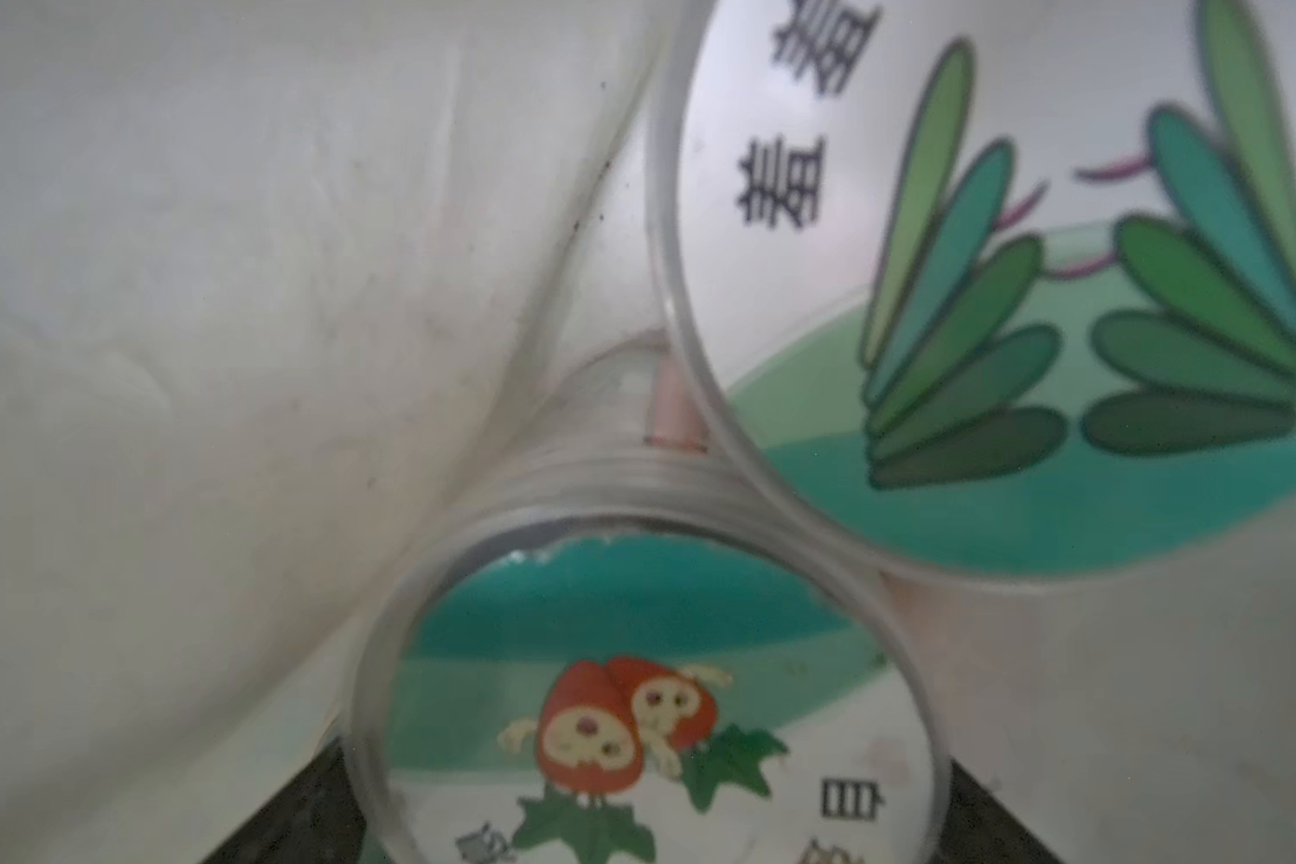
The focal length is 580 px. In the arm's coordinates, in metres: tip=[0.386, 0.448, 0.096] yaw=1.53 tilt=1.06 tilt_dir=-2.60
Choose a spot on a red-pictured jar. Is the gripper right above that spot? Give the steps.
Red-pictured jar: pixel (648, 733)
Spot straight below the gripper: (637, 770)
Gap right in the image ≈ 0.019 m
Gap up in the image ≈ 0.007 m
Image right, in the arm's axes = (cos(yaw), sin(yaw)) = (cos(1.53), sin(1.53)) = (0.041, 0.999)
Image up, in the arm's axes = (-sin(yaw), cos(yaw)) = (-0.999, 0.041)
Move = gap right * image right + gap up * image up = 0.019 * (0.041, 0.999) + 0.007 * (-0.999, 0.041) = (-0.006, 0.019) m
Target = tip + move = (0.386, 0.448) + (-0.006, 0.019) = (0.380, 0.467) m
Distance to move = sqrt((-0.006)^2 + 0.019^2) = 0.01992 m
Lined up (within 0.02 m)? 0.01992 < 0.02, so yes
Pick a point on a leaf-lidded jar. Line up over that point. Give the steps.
Leaf-lidded jar: pixel (1072, 238)
Spot straight below the gripper: (637, 770)
Gap right in the image ≈ 0.072 m
Gap up in the image ≈ 0.049 m
Image right, in the arm's axes = (cos(yaw), sin(yaw)) = (cos(1.53), sin(1.53)) = (0.041, 0.999)
Image up, in the arm's axes = (-sin(yaw), cos(yaw)) = (-0.999, 0.041)
Move = gap right * image right + gap up * image up = 0.072 * (0.041, 0.999) + 0.049 * (-0.999, 0.041) = (-0.046, 0.074) m
Target = tip + move = (0.386, 0.448) + (-0.046, 0.074) = (0.340, 0.522) m
Distance to move = sqrt((-0.046)^2 + 0.074^2) = 0.087 m
Lined up before the move (within 0.02 m)? 0.087 >= 0.02, so no
